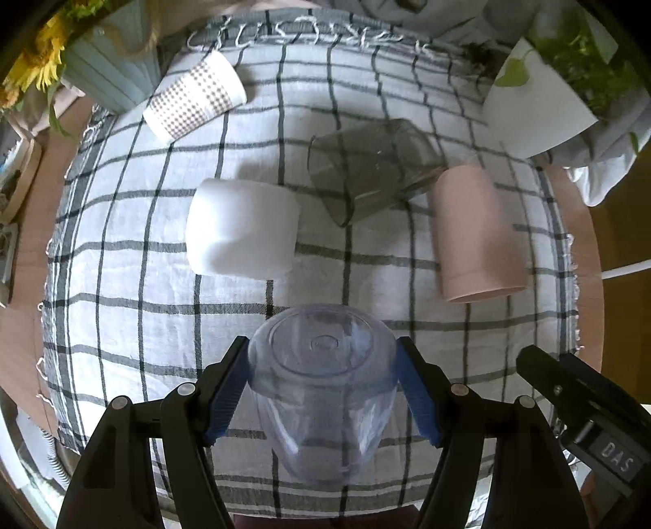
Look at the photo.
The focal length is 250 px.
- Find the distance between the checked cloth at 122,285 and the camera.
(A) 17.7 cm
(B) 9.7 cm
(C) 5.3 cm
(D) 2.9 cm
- A
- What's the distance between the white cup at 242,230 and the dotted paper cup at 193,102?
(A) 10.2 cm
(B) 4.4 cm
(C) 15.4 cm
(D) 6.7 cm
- C
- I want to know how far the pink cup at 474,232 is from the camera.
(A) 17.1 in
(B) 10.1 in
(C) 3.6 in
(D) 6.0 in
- D
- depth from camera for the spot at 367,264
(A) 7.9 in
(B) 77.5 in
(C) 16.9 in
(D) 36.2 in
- A
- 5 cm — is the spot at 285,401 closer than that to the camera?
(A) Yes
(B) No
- B
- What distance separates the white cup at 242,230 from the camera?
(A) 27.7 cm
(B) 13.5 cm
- B
